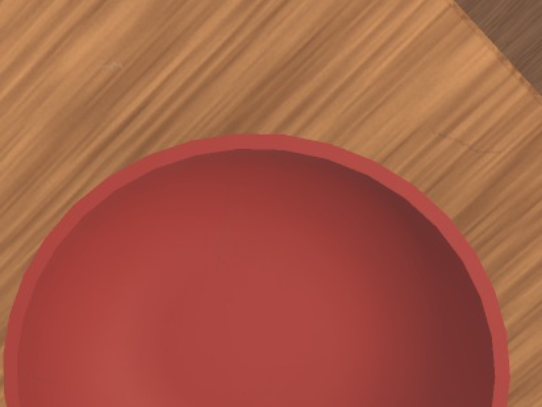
Question: Point <442, 227> is less than 0.07 m from camera, true? Answer in JSON.
Answer: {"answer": false}

Question: How distant is the bowl seen at <257, 349> from point <442, 227>? Measure in m. Answer in JSON.
Answer: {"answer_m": 0.056}

Question: What's the distance to the bowl seen at <257, 349> from the camera position? Measure in m. Answer in JSON.
Answer: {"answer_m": 0.181}

Question: How far back from the lens is point <163, 399>? Measure in m. Answer in JSON.
Answer: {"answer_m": 0.181}

Question: How far does the camera sit from point <397, 217>? Measure in m. Answer in JSON.
Answer: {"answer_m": 0.160}

Question: I need to know: is point <380, 248> over 0.28 m from the camera? Answer in JSON.
Answer: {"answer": false}

Question: What's the depth of point <316, 211> in this frame? Measure in m. Answer in JSON.
Answer: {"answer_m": 0.170}

Question: how far away is point <340, 81> from the camera in this shot
Measure in m. Answer in JSON.
Answer: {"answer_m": 0.175}

